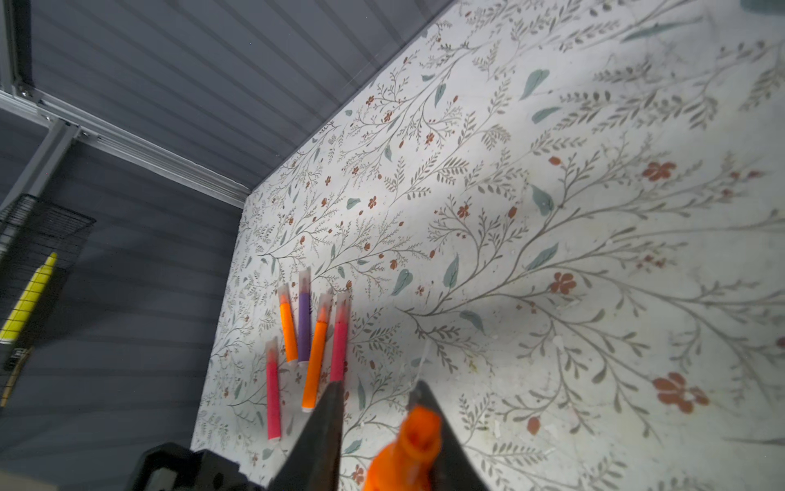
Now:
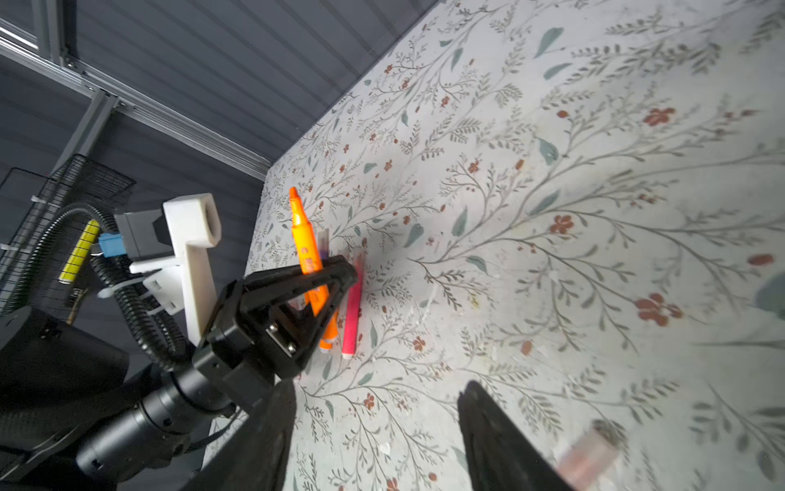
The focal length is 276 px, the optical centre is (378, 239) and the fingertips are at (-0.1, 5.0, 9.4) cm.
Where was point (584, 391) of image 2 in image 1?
[603, 486]
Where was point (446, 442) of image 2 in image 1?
out of view
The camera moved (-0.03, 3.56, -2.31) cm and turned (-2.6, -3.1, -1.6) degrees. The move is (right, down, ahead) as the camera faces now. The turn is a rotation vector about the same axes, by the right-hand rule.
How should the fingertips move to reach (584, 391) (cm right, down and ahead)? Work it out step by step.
In image 1: (603, 486)
Lens distortion: small
With the camera's turn undone = (603, 486) rotated by (2.6, 3.1, 1.6) degrees = (612, 481)
Shift in y = 481 - 391 = 90 px
Pixels from centre = 481 - 239 = 242 px
Depth = (focal length * move down - pixels from centre * move ahead) / shift = (276 * 3.56 - 242 * (-2.31)) / 90 = (982.56 - (-559.02)) / 90 = 1541.58 / 90 = 17.1 cm
Right of the camera ≈ 12.8 cm
Down from the camera ≈ 8.9 cm
Offset = (right, down, depth) - fingertips = (12.8, 8.9, 17.1) - (-0.1, 5.0, 9.4) = (12.9, 3.9, 7.7) cm
If I closed now, would that point be between the fingertips? no
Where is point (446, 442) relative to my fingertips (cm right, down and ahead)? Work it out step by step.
In image 1: out of view, so can't triangulate
Estimated depth ≈ 23.2 cm
Right of the camera ≈ 5.8 cm
Down from the camera ≈ 16.1 cm
Offset = (right, down, depth) - fingertips = (5.8, 16.1, 23.2) - (-0.1, 5.0, 9.4) = (5.9, 11.1, 13.8) cm
If I closed now, would that point be between the fingertips? no
